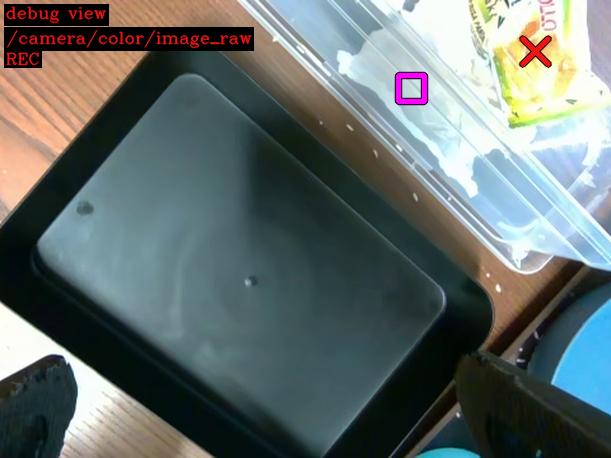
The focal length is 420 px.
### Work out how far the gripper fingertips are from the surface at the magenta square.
roughly 18.7 cm

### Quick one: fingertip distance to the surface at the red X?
Looks like 26.1 cm.

